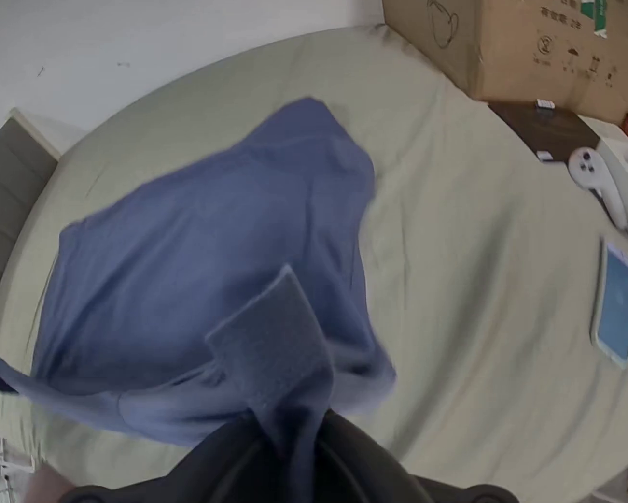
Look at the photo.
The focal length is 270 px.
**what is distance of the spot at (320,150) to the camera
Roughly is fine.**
The depth is 0.37 meters.

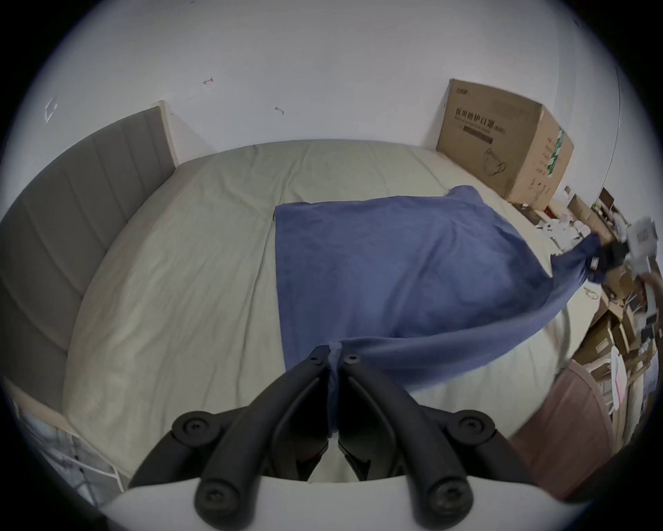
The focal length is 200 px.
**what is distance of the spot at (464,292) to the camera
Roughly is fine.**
The depth is 0.28 meters.

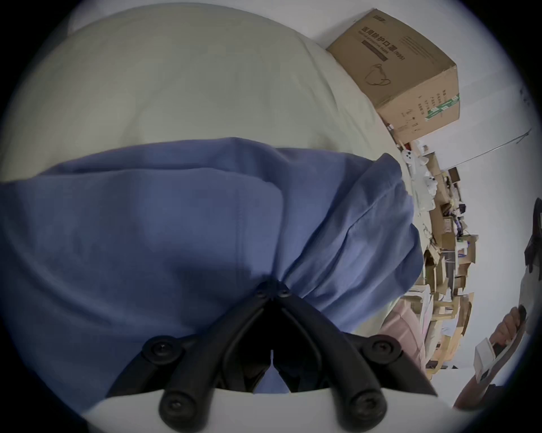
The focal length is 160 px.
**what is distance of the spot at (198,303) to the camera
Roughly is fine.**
The depth is 0.08 meters.

